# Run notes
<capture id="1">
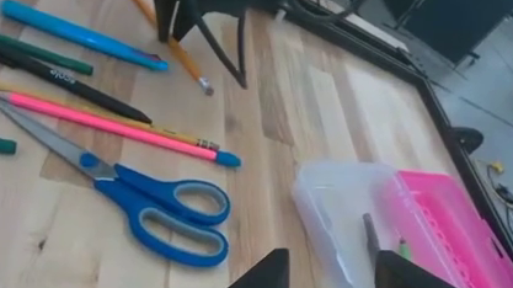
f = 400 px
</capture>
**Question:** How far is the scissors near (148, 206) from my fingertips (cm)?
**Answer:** 20.6 cm.

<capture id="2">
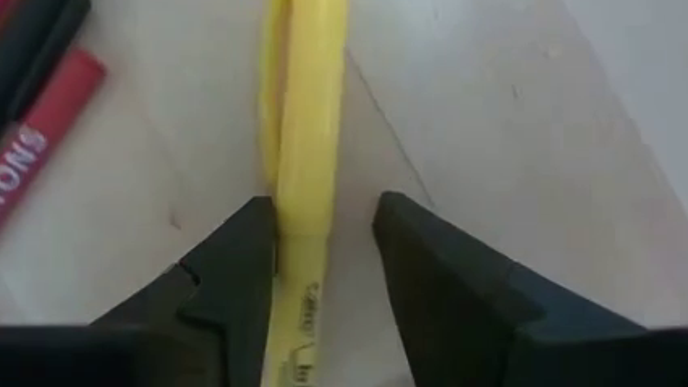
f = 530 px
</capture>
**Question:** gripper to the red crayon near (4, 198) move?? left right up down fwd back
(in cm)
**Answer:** Left by 6.9 cm / up by 0.3 cm / forward by 0.2 cm.

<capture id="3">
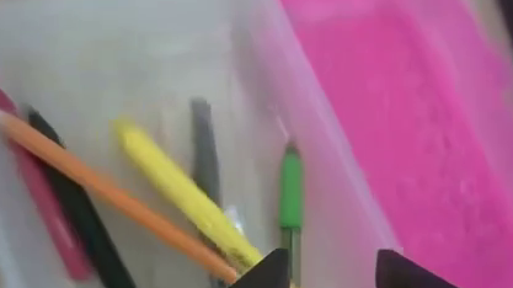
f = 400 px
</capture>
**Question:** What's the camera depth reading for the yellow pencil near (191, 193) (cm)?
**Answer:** 16.5 cm.

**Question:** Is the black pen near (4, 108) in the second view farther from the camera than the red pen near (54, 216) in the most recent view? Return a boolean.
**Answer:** False

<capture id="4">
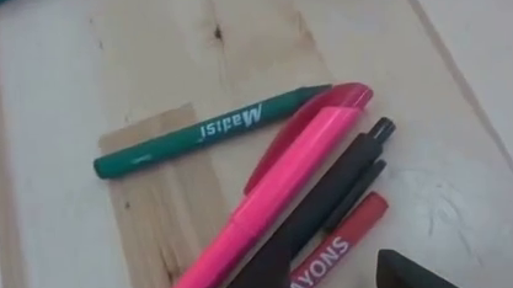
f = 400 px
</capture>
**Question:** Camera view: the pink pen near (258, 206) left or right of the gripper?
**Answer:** Left.

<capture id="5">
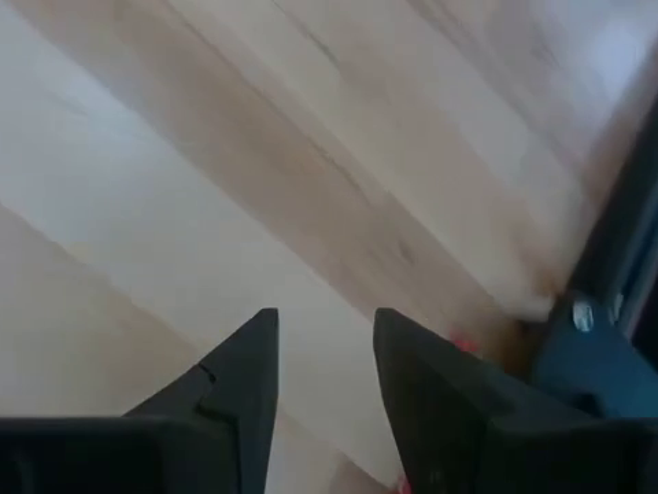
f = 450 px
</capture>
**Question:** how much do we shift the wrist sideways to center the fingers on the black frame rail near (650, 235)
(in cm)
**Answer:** Right by 16.0 cm.

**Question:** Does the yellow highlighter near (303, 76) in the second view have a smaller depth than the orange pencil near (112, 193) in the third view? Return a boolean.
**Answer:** True

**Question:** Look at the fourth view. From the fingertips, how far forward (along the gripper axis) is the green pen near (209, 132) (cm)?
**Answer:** 4.3 cm.

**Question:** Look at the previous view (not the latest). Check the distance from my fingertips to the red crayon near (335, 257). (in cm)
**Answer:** 1.5 cm.

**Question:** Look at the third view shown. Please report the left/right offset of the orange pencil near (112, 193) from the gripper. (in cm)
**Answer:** Left by 8.3 cm.

